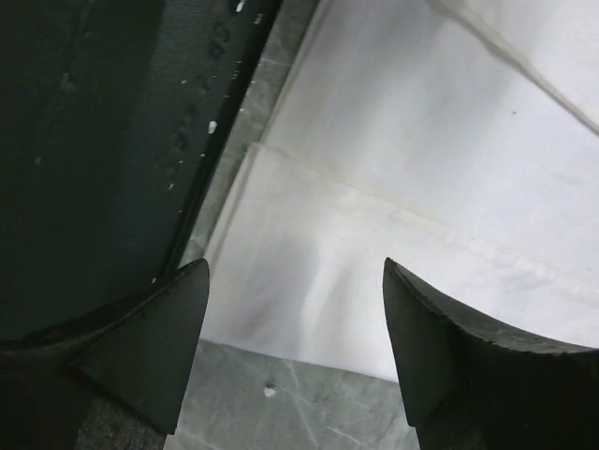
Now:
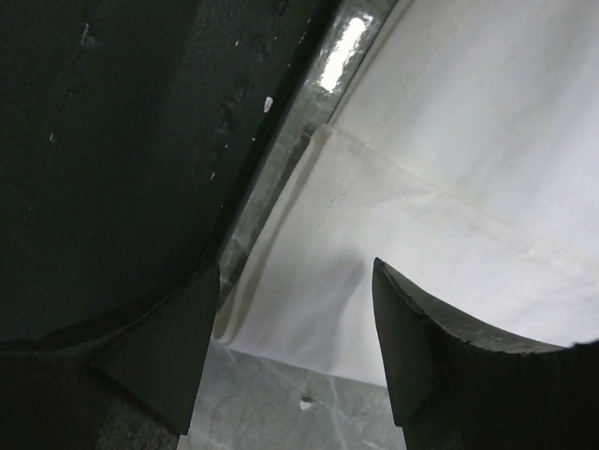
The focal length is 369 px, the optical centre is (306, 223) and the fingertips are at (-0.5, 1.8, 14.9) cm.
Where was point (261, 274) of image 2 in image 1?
[215, 268]
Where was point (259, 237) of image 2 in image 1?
[212, 237]
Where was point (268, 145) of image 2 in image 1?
[217, 159]
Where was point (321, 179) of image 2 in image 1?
[257, 186]
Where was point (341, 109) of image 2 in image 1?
[268, 129]
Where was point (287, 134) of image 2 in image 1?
[230, 150]
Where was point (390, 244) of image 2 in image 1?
[325, 238]
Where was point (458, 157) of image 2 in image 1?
[371, 163]
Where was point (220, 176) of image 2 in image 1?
[177, 186]
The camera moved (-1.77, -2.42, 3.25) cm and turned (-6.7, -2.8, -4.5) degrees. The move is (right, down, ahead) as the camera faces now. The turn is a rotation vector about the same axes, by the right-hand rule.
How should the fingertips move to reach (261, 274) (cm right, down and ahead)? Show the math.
In image 1: (215, 268)
Lens distortion: small
Without the rotation = (215, 268) rotated by (6.7, 2.8, 4.5) degrees = (233, 218)
Shift in y = 218 - 274 = -56 px
Pixels from centre = 218 - 223 = -5 px
Depth = (focal length * move down - pixels from centre * move ahead) / shift = (369 * (-2.42) - (-5) * 3.25) / (-56) = (-892.98 - (-16.25)) / (-56) = -876.73 / (-56) = 15.7 cm
Right of the camera = (x - centre x) * depth / focal length = (261 - 306) * 15.7 / 369 = -1.9 cm
Down from the camera = (y - centre y) * depth / focal length = (274 - 223) * 15.7 / 369 = 2.2 cm
Offset = (right, down, depth) - fingertips = (-1.9, 2.2, 15.7) - (-0.5, 1.8, 14.9) = (-1.4, 0.4, 0.8) cm
Between the fingers? yes
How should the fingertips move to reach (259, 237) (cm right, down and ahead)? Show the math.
In image 1: (212, 237)
Lens distortion: small
Without the rotation = (212, 237) rotated by (6.7, 2.8, 4.5) degrees = (232, 187)
Shift in y = 187 - 237 = -50 px
Pixels from centre = 187 - 223 = -36 px
Depth = (focal length * move down - pixels from centre * move ahead) / shift = (369 * (-2.42) - (-36) * 3.25) / (-50) = (-892.98 - (-117)) / (-50) = -775.98 / (-50) = 15.5 cm
Right of the camera = (x - centre x) * depth / focal length = (259 - 306) * 15.5 / 369 = -2.0 cm
Down from the camera = (y - centre y) * depth / focal length = (237 - 223) * 15.5 / 369 = 0.6 cm
Offset = (right, down, depth) - fingertips = (-2.0, 0.6, 15.5) - (-0.5, 1.8, 14.9) = (-1.5, -1.2, 0.6) cm
Between the fingers? maybe
